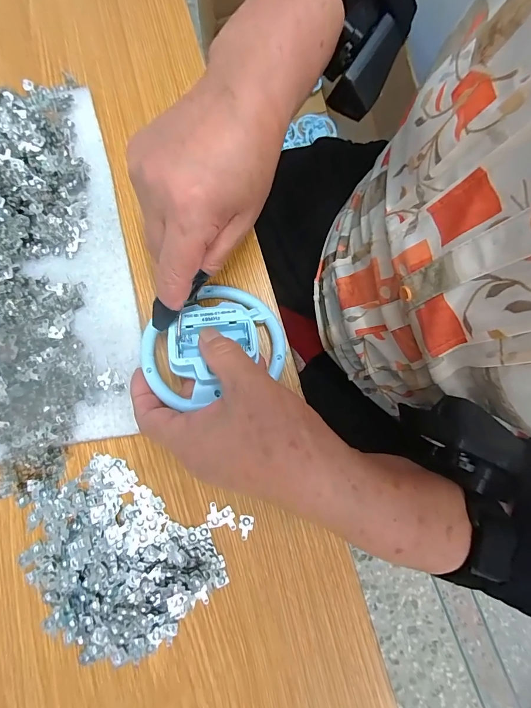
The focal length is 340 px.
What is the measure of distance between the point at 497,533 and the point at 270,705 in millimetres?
189

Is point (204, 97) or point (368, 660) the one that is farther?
point (368, 660)

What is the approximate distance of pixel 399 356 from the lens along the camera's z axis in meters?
0.30

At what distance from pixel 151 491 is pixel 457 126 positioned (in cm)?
30.2

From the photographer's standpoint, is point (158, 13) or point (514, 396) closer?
point (514, 396)

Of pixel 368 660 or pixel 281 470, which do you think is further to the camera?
pixel 368 660

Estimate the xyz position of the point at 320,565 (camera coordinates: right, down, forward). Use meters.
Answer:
(0.038, 0.149, 0.242)

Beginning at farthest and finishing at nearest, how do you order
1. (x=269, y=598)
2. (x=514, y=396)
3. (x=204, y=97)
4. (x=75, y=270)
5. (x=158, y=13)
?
1. (x=158, y=13)
2. (x=75, y=270)
3. (x=269, y=598)
4. (x=514, y=396)
5. (x=204, y=97)

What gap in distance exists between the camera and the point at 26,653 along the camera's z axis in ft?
0.73

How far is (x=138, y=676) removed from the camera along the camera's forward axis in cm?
22.2

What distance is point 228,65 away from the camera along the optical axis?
19.1 cm

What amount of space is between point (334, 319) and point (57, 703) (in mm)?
362

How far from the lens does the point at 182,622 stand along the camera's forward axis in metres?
0.23

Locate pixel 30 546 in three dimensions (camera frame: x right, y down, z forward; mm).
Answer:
(-168, 137, 232)

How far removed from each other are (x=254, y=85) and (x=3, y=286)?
0.23 m

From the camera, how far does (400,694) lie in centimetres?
99.2

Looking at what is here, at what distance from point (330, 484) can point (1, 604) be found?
0.823 ft

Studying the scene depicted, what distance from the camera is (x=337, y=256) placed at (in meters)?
0.35

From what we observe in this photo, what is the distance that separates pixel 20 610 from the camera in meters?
0.23

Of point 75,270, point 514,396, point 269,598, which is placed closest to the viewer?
point 514,396

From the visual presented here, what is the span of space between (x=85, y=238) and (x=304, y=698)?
0.37 metres

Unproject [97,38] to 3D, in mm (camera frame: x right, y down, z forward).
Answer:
(-166, -309, 323)

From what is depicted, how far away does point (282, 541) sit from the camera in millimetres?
242
